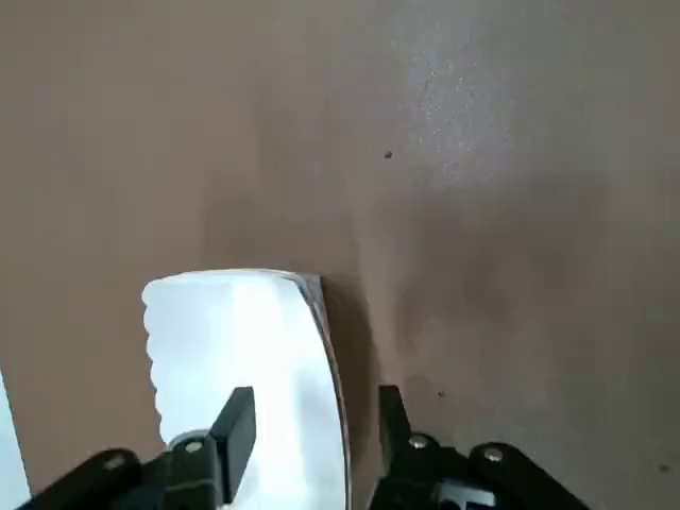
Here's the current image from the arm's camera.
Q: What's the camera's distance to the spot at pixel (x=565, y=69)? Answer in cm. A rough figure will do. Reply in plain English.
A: That's 14 cm.
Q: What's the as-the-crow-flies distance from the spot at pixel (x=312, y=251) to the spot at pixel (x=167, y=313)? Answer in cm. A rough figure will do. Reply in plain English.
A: 7 cm or so.
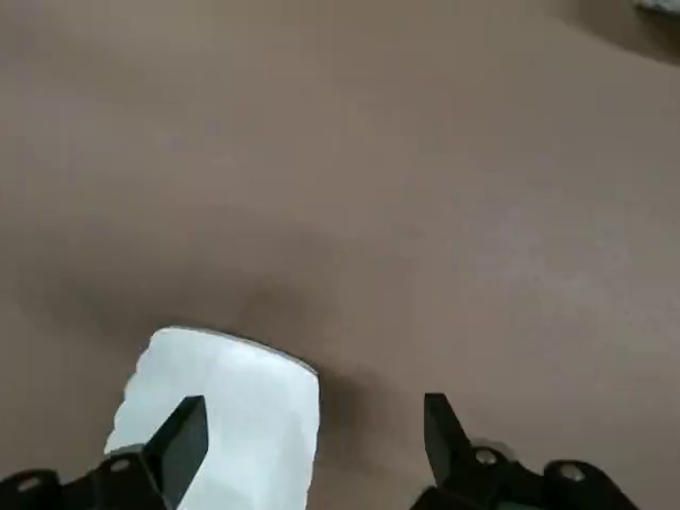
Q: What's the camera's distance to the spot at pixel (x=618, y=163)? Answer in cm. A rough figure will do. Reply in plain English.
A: That's 21 cm.
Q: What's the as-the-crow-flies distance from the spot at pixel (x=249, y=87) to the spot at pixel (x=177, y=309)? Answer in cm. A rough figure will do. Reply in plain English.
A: 13 cm or so.
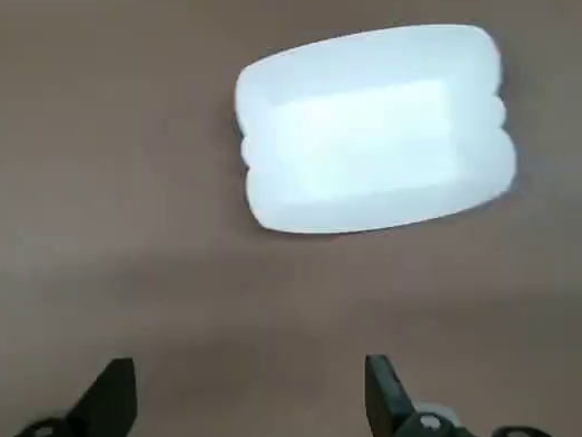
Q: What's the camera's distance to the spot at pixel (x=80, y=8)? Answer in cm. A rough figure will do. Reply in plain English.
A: That's 31 cm.
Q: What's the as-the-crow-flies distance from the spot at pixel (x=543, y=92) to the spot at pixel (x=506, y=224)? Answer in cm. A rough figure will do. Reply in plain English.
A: 9 cm or so.
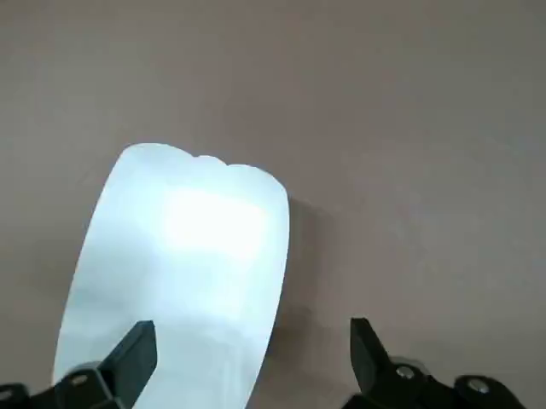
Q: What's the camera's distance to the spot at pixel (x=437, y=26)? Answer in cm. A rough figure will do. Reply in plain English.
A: That's 22 cm.
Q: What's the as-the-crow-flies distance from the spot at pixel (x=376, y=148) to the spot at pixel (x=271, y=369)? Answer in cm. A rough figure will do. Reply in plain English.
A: 16 cm or so.
